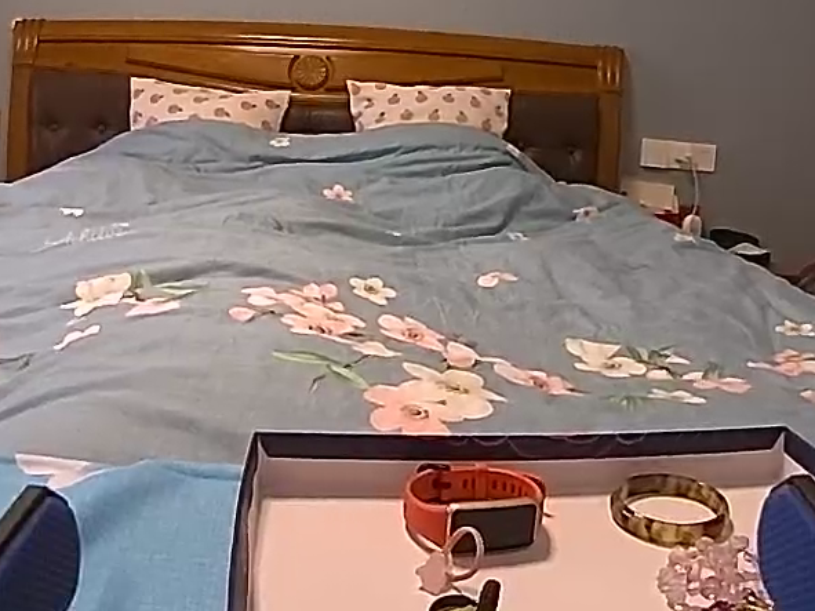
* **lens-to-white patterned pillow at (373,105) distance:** 2266 millimetres
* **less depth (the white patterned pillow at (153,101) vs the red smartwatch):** the red smartwatch
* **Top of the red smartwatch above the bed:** 24 millimetres
